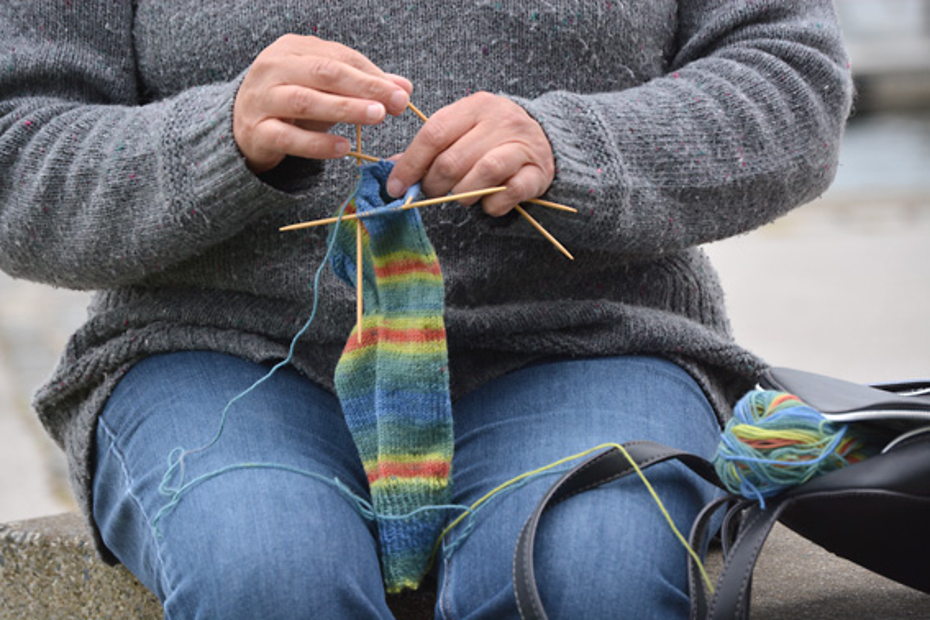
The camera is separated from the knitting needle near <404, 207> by 140 centimetres.
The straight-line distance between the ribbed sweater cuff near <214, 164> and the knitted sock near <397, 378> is 23 centimetres.
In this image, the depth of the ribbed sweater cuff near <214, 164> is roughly 143 centimetres.
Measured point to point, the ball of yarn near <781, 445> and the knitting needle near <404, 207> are 35 centimetres apart.
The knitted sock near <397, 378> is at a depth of 146 centimetres.
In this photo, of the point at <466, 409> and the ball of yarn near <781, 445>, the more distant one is the point at <466, 409>.
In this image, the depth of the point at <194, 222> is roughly 146 centimetres.
